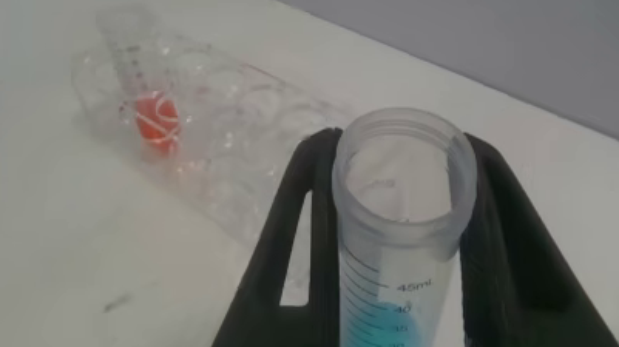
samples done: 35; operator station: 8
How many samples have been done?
35 samples have been done.
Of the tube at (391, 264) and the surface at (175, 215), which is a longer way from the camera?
surface at (175, 215)
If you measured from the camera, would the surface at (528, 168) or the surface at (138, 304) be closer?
surface at (138, 304)
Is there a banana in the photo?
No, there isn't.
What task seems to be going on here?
Handling lab tubes
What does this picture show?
A black gripper holds a clear, graduated tube with blue contents above a white surface, with a clear rack and a tube with orange-red contents behind it.
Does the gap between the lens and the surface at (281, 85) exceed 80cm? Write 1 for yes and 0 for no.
0
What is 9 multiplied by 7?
63
